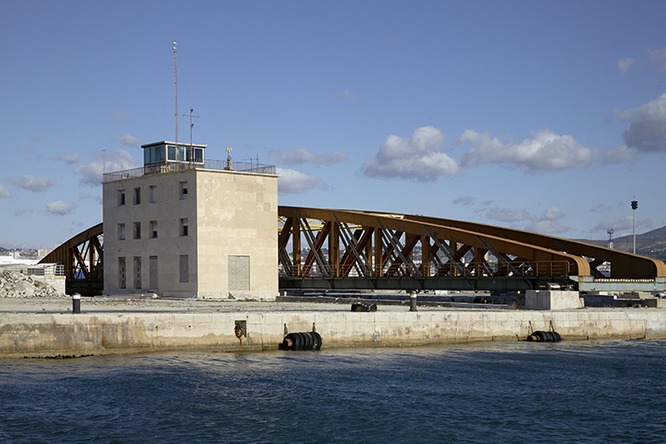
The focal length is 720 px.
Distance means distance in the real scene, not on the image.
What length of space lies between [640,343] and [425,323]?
11123 mm

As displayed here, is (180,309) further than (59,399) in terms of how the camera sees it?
Yes

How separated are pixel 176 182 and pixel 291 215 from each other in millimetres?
11707

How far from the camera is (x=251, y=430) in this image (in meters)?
19.2

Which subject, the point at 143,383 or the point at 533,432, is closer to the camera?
the point at 533,432

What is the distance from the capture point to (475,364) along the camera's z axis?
28.7 meters

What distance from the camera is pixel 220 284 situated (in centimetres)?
5132

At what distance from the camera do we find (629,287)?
42.5 metres

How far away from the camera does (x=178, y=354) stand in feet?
95.4

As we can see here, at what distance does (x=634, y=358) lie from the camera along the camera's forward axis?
3072cm

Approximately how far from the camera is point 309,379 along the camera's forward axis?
25.3 meters

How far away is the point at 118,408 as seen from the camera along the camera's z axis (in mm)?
20885

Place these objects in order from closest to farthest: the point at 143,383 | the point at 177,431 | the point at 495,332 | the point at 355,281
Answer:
the point at 177,431 < the point at 143,383 < the point at 495,332 < the point at 355,281

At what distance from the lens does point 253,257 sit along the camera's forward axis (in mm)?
53319

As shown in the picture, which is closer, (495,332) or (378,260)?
(495,332)

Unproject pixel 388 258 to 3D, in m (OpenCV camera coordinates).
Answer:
(4.22, 2.78, 55.28)

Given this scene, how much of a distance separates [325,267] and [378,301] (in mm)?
13132

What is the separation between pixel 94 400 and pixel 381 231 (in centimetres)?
3560

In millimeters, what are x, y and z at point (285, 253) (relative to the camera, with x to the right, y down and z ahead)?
(-4165, 2816, 63631)

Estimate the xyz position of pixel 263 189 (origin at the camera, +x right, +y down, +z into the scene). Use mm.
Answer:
(-5207, -2470, 54375)

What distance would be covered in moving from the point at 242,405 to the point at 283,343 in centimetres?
992

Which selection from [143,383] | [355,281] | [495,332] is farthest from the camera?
[355,281]

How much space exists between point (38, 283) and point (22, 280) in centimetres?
159
